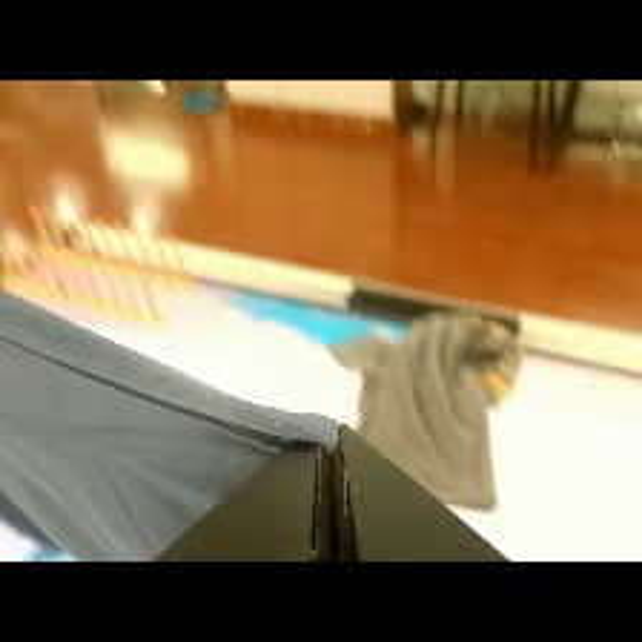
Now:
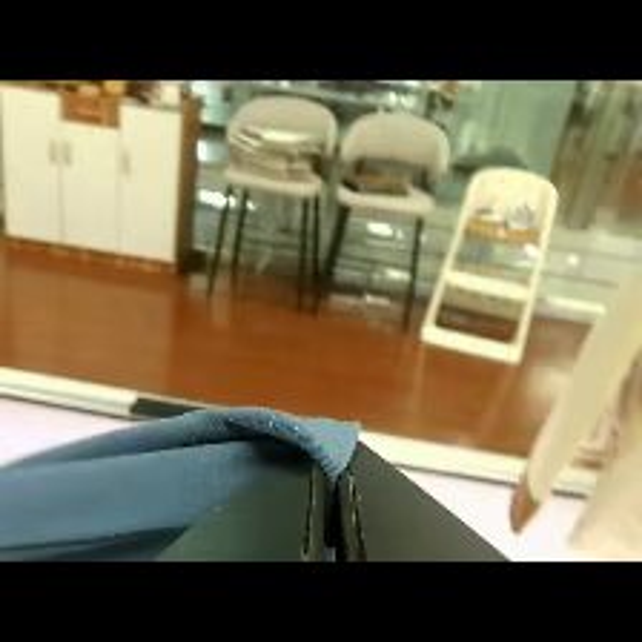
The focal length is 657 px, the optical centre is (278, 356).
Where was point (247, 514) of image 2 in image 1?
on the gripper
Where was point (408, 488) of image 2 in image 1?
on the gripper
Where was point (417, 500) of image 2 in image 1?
on the gripper
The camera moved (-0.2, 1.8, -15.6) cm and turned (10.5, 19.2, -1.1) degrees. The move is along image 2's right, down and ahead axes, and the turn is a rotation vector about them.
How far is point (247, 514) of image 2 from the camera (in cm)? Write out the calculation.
Match in image 1: it moves with the camera, so can't triangulate
Depth ≈ 11.8 cm
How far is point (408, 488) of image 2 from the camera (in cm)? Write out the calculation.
Match in image 1: it moves with the camera, so can't triangulate
Depth ≈ 13.5 cm
